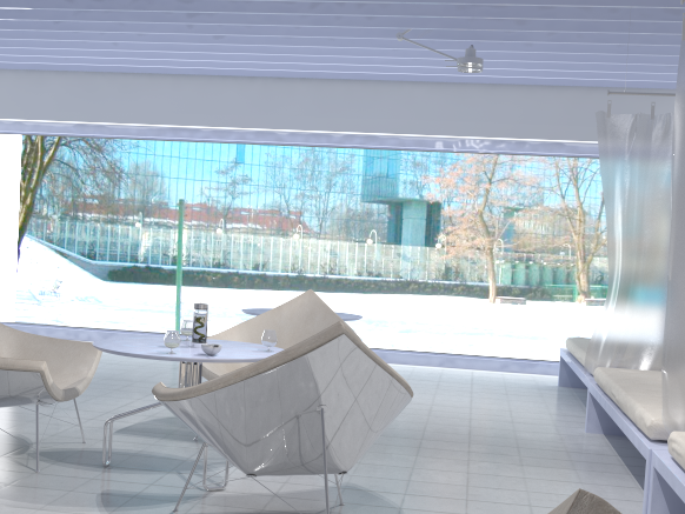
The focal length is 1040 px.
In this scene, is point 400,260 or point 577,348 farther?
point 400,260

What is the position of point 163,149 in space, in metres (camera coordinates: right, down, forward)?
(-1.92, -1.14, 11.18)

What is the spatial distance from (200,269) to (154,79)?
8.12ft

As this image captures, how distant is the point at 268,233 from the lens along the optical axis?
11.0m

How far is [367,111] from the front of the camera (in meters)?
9.11

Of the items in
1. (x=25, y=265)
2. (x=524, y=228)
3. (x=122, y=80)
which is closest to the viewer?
(x=122, y=80)

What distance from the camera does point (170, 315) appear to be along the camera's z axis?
11173mm

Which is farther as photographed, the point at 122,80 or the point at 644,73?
the point at 122,80

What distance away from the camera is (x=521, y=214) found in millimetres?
10697

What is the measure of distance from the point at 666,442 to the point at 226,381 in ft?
6.11

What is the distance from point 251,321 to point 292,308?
0.23 meters

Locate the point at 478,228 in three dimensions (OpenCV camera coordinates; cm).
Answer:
(139, -29, 1076)

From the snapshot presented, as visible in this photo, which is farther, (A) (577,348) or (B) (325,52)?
(B) (325,52)

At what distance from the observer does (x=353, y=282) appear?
10918 mm

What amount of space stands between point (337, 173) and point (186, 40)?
3367 millimetres

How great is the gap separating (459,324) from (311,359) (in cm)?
767

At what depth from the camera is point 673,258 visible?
3925mm

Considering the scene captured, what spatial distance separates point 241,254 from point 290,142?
2.08 meters

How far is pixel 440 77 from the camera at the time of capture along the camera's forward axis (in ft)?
29.5

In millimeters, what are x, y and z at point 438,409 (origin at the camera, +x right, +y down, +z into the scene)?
(609, 973, 6620)

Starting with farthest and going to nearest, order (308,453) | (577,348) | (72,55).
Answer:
1. (72,55)
2. (577,348)
3. (308,453)

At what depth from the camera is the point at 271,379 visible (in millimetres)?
3251

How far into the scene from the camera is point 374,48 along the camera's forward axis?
8023 mm
